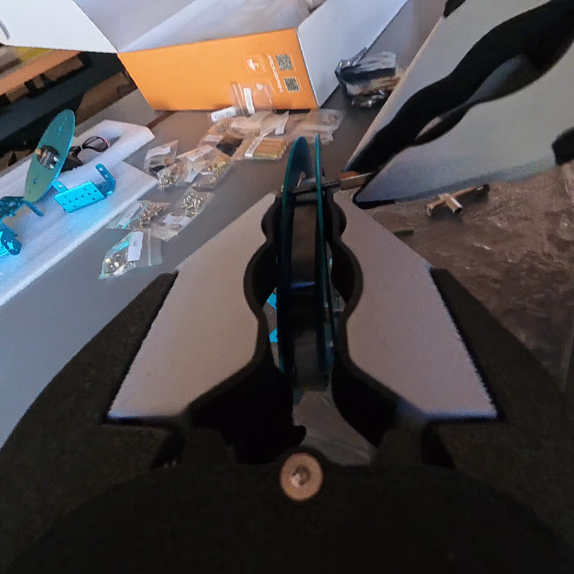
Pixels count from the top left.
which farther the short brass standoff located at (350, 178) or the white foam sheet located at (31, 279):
white foam sheet
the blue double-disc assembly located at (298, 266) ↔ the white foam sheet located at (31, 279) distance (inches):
13.4
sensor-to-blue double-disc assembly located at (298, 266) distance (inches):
4.9
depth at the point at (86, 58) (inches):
43.3
